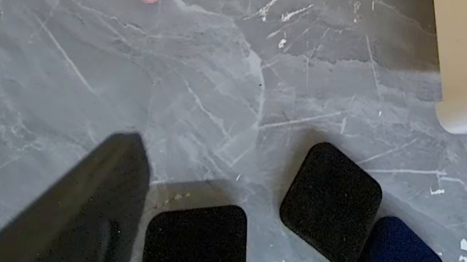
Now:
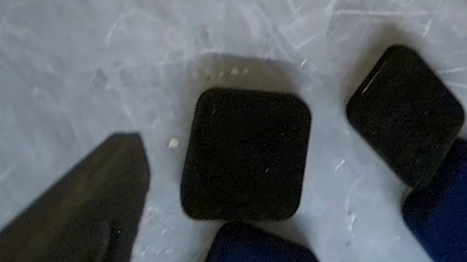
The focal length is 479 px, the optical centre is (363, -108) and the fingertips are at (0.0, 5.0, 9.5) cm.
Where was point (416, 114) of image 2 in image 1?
[335, 197]
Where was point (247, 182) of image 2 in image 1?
out of view
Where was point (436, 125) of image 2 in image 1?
[356, 205]
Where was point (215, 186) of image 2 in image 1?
out of view
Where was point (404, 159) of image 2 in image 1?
[331, 240]
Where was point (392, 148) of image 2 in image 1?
[319, 233]
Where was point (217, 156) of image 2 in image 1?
out of view
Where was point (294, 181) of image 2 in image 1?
out of view
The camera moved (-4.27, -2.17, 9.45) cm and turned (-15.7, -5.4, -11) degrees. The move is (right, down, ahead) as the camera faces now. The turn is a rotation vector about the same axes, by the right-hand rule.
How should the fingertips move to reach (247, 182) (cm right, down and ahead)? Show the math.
Same point in image 1: out of view, so can't triangulate
Depth: about 23.3 cm
Right of the camera: about -5.7 cm
Down from the camera: about 13.3 cm
Offset = (right, down, depth) - fingertips = (-5.7, 13.3, 23.3) - (0.0, 5.0, 9.5) = (-5.7, 8.3, 13.8) cm
Would closing now pinch that exact spot? no
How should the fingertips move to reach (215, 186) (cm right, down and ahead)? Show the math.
Same point in image 1: out of view, so can't triangulate
Depth: about 22.8 cm
Right of the camera: about -7.1 cm
Down from the camera: about 13.2 cm
Offset = (right, down, depth) - fingertips = (-7.1, 13.2, 22.8) - (0.0, 5.0, 9.5) = (-7.1, 8.2, 13.3) cm
Would closing now pinch that exact spot? no
